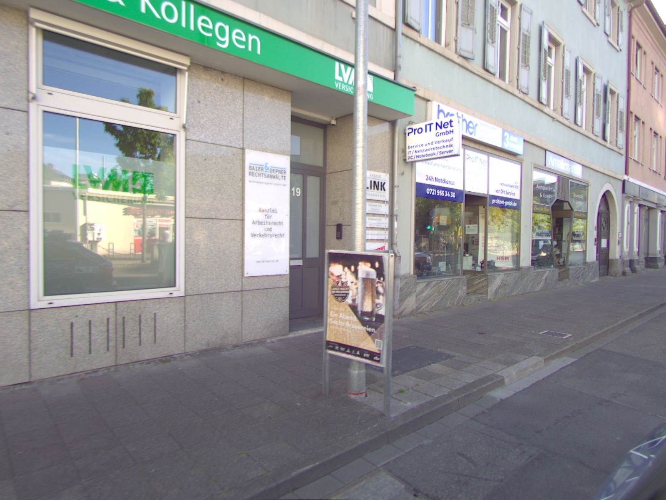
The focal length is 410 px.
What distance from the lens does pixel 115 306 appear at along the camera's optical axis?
4130 mm

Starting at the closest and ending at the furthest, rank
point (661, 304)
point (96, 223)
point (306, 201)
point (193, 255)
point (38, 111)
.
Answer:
point (38, 111)
point (96, 223)
point (193, 255)
point (306, 201)
point (661, 304)

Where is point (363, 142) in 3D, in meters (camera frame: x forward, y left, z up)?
(3.65, -0.26, 0.91)

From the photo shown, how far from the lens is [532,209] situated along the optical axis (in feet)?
36.8

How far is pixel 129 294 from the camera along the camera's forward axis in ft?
13.9

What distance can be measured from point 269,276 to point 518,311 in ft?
16.4

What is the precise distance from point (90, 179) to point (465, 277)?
7.22 m

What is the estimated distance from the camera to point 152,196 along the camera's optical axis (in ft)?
14.4

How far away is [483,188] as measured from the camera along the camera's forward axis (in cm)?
945

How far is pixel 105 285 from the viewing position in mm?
4099

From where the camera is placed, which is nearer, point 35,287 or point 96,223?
point 35,287

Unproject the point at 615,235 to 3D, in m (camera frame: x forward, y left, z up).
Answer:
(17.29, -11.34, 0.56)

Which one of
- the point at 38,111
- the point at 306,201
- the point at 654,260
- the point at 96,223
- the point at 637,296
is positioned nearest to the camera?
the point at 38,111

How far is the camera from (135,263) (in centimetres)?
430

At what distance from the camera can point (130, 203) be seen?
4.24 metres

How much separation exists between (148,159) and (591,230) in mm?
14825

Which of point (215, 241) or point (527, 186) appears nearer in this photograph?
point (215, 241)

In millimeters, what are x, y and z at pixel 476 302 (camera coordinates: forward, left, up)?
(8800, -2972, -1055)

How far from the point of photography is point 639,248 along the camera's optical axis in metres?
21.0

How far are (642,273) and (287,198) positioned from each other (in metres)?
17.2

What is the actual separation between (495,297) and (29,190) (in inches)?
351

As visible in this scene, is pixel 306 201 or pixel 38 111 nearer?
pixel 38 111

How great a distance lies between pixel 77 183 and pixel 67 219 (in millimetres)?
344
